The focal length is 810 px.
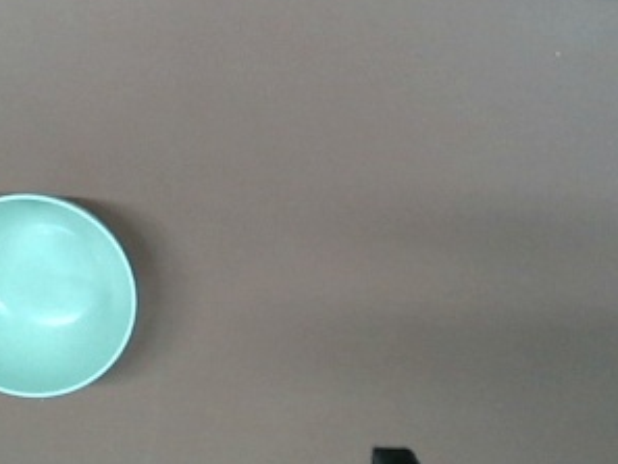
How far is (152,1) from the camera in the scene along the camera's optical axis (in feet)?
1.654

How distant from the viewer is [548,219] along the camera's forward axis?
57.0 centimetres

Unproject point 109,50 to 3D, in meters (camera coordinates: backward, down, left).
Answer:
(-0.509, -0.118, 0.131)

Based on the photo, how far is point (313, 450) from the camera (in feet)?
1.958

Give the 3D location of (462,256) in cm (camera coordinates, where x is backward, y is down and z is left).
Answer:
(-57.0, 1.6, -10.2)

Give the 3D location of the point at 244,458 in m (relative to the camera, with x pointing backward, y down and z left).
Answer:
(-0.594, 0.163, 0.048)

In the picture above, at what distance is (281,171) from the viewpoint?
1.778ft

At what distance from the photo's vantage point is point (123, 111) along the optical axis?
0.521 metres

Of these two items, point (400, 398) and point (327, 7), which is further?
point (400, 398)

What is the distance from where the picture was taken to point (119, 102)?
51.9cm

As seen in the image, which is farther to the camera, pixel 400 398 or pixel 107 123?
pixel 400 398

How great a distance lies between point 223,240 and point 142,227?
0.184 ft

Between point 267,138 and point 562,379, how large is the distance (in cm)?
27.0

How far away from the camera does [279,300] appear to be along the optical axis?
0.565 metres

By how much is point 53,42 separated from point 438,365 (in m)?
0.345

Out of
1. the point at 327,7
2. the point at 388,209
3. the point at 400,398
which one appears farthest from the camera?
the point at 400,398

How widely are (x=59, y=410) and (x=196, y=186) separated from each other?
0.635ft

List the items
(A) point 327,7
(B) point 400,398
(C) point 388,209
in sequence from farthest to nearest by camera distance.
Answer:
(B) point 400,398
(C) point 388,209
(A) point 327,7

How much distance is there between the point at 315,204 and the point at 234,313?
95 millimetres

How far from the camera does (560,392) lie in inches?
23.75

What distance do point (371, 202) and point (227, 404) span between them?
17.6 cm

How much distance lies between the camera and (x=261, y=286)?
0.561 m

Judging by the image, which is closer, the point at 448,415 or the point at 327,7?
the point at 327,7
